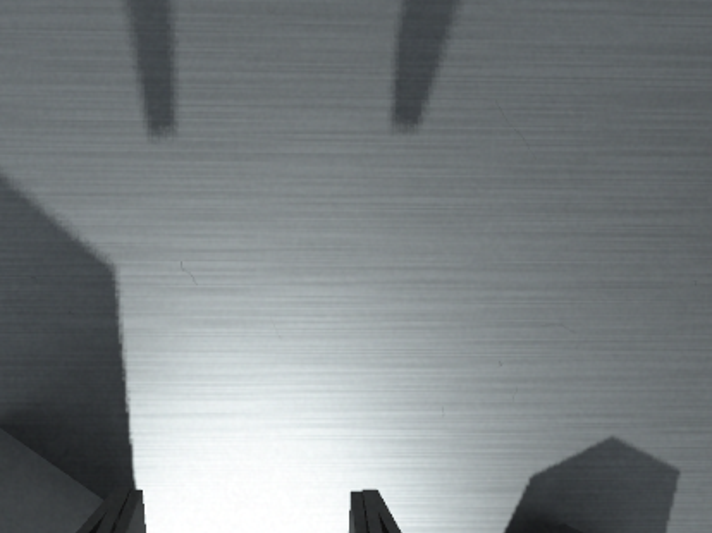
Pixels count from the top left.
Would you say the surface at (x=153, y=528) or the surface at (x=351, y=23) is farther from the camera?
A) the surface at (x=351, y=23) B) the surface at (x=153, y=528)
B)
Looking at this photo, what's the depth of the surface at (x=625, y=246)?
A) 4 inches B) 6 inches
B)
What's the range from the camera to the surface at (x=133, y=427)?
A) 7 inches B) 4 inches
A)
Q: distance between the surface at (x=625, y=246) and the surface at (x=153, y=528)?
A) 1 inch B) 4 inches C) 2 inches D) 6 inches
D)
